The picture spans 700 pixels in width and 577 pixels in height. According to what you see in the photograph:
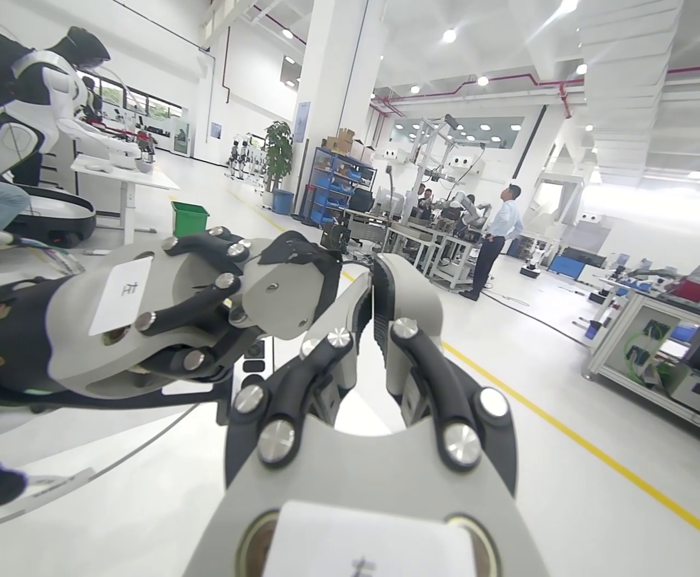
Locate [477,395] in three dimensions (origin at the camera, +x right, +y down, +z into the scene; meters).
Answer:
(0.029, 0.035, 0.067)

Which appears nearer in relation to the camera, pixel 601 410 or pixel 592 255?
pixel 601 410

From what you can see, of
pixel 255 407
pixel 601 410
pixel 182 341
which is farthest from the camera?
pixel 601 410

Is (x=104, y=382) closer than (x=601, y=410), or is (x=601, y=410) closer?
(x=104, y=382)

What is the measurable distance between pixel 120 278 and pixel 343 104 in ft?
19.407

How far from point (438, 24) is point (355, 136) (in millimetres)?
2525

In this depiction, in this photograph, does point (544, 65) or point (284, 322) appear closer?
point (284, 322)

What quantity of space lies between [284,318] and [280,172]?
18.531 feet

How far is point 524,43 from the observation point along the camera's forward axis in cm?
435.4

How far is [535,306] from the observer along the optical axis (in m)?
4.304

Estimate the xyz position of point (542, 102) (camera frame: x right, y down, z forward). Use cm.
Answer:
(384.3, -373.8, 545.8)

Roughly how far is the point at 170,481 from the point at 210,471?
40mm

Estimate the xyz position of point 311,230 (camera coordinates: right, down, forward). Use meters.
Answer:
(-1.182, -0.792, 4.885)

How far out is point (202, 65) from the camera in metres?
5.762

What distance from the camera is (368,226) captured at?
4.392 meters

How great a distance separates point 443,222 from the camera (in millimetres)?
4188

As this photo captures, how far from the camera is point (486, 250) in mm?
3719

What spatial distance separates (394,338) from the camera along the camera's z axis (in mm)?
84

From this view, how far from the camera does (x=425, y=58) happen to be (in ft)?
17.968

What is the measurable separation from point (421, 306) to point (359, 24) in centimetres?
647.8

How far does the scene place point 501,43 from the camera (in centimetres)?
453.8

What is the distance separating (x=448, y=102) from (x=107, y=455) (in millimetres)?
8208

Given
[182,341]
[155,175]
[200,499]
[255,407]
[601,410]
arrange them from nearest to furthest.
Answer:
[255,407] → [182,341] → [200,499] → [601,410] → [155,175]
